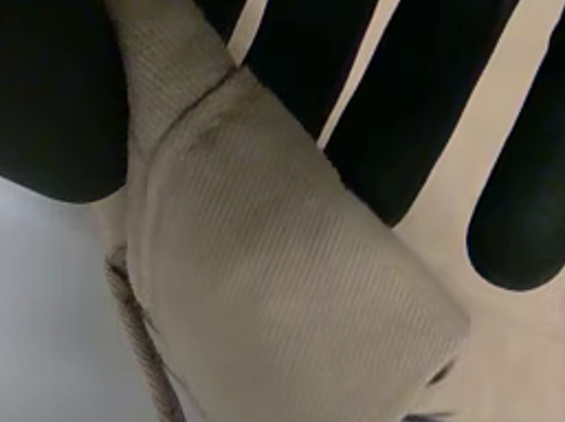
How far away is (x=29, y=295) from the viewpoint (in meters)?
0.291

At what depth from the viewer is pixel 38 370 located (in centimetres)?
28.4

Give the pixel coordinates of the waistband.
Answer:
[293,321]

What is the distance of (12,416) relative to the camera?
27.6cm

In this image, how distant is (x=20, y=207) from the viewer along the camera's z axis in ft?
0.982
